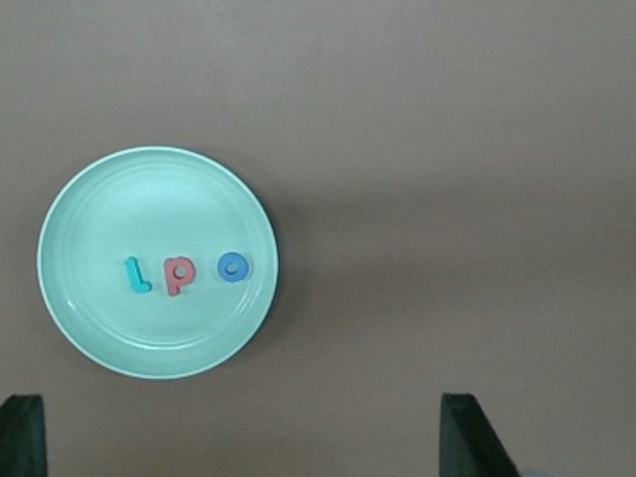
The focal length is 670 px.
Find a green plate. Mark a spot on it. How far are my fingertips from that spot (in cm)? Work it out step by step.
Where the fingertips would meet: at (245, 409), depth ≈ 16.4 cm
Green plate: at (156, 260), depth ≈ 57.1 cm
Ahead = object depth − fingertip depth = 57.1 − 16.4 = 40.7 cm
Right of the fingertips ≈ -10.1 cm
Down from the fingertips ≈ 2.6 cm
Total distance = √(ahead² + right² + down²) = √(40.7² + (-10.1)² + 2.6²) = 42.0 cm
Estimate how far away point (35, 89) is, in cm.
55.9
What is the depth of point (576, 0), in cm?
56.0
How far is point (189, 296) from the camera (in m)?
0.574
